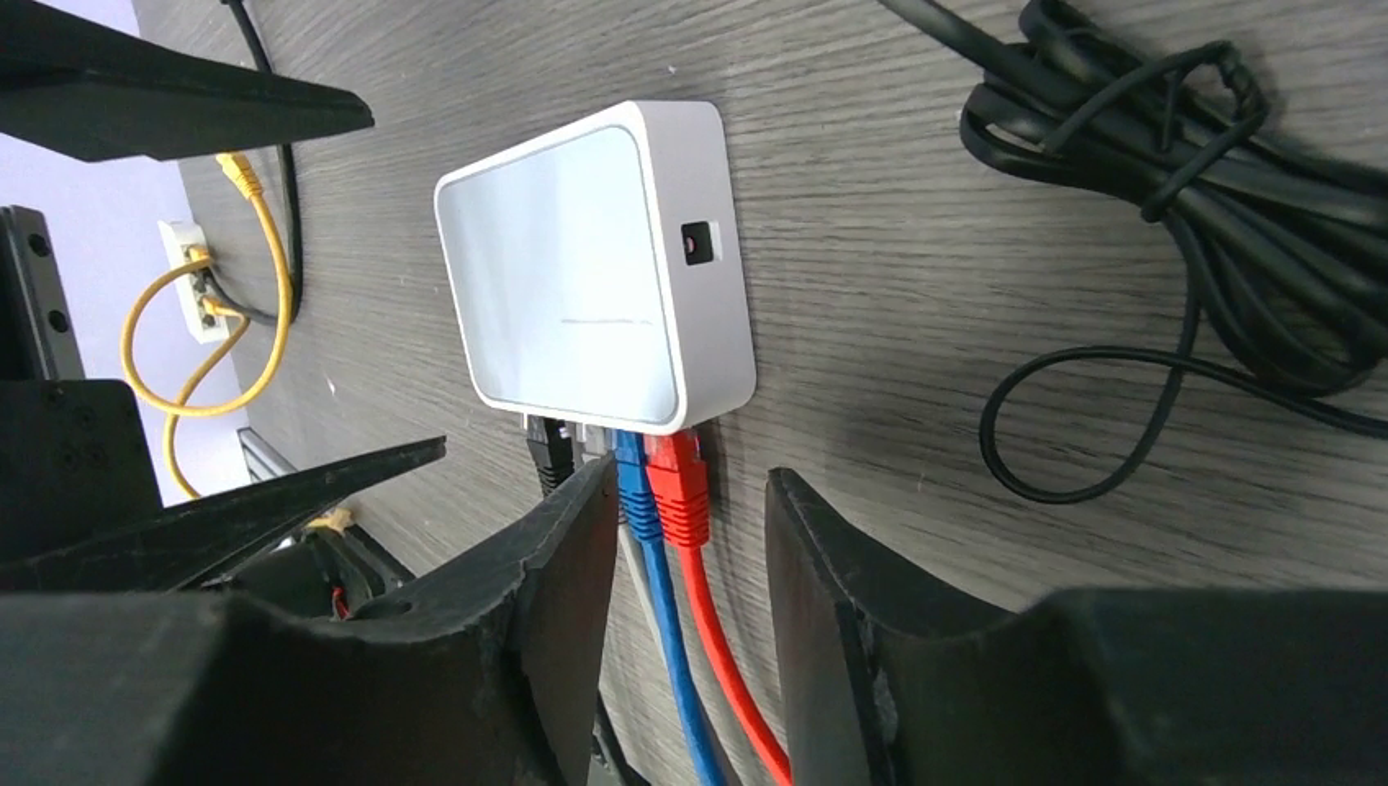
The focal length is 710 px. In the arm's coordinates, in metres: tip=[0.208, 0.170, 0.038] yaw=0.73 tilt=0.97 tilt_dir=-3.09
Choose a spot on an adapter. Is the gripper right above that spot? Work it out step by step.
Adapter: at (585, 220)
Where the gripper would land: (766, 444)
Offset right in the image ~ -0.032 m
Offset up in the image ~ 0.050 m
Image right, in the arm's axes = (cos(yaw), sin(yaw)) = (cos(0.73), sin(0.73)) = (0.745, 0.667)
Image up, in the arm's axes = (-sin(yaw), cos(yaw)) = (-0.667, 0.745)
Move = offset right * image right + offset up * image up = -0.032 * (0.745, 0.667) + 0.050 * (-0.667, 0.745) = (-0.057, 0.016) m
Goal = tip + move = (0.208, 0.170) + (-0.057, 0.016) = (0.151, 0.186) m
Distance to move = sqrt((-0.057)**2 + 0.016**2) = 0.059 m
Lined up (within 0.02 m)? 0.059 >= 0.02, so no
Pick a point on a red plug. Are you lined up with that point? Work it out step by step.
Red plug: at (676, 470)
Where the gripper would land: (766, 444)
Offset right in the image ~ -0.014 m
Offset up in the image ~ -0.007 m
Image right, in the arm's axes = (cos(yaw), sin(yaw)) = (cos(0.73), sin(0.73)) = (0.745, 0.667)
Image up, in the arm's axes = (-sin(yaw), cos(yaw)) = (-0.667, 0.745)
Move = offset right * image right + offset up * image up = -0.014 * (0.745, 0.667) + (-0.007) * (-0.667, 0.745) = (-0.006, -0.015) m
Goal = tip + move = (0.208, 0.170) + (-0.006, -0.015) = (0.202, 0.155) m
Distance to move = sqrt((-0.006)**2 + (-0.015)**2) = 0.016 m
Lined up (within 0.02 m)? 0.016 < 0.02, so yes
